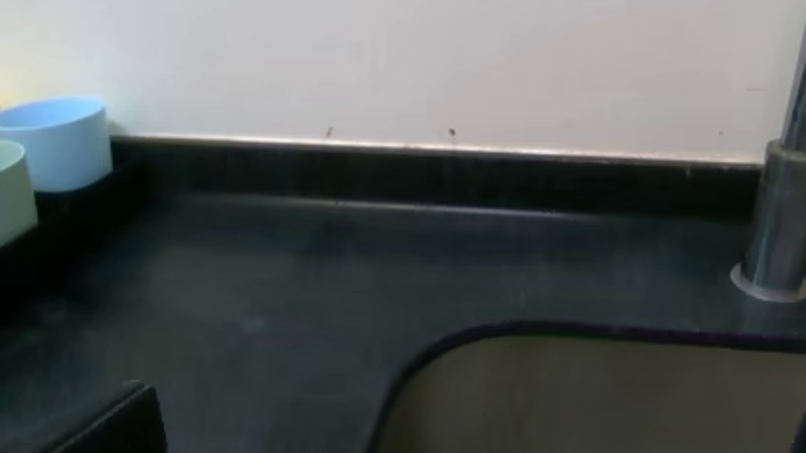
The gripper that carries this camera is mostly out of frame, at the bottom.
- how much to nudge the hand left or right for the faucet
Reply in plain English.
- From here, 19.1 cm to the right.
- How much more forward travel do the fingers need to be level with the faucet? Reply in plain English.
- I'd say 27.0 cm.
